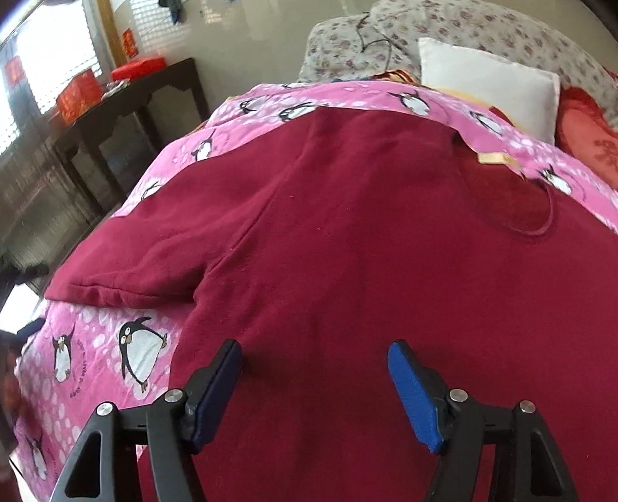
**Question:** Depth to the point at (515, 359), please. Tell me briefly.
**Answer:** 88 mm, roughly.

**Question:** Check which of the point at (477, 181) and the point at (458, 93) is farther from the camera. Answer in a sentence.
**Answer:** My answer is the point at (458, 93).

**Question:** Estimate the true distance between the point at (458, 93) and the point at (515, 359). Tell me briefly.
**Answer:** Close to 607 mm.

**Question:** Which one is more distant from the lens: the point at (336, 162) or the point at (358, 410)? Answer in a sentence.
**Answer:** The point at (336, 162) is farther.

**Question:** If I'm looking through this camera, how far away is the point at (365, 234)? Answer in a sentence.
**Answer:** Its depth is about 140 mm.

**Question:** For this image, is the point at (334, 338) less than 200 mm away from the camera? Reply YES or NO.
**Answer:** YES.

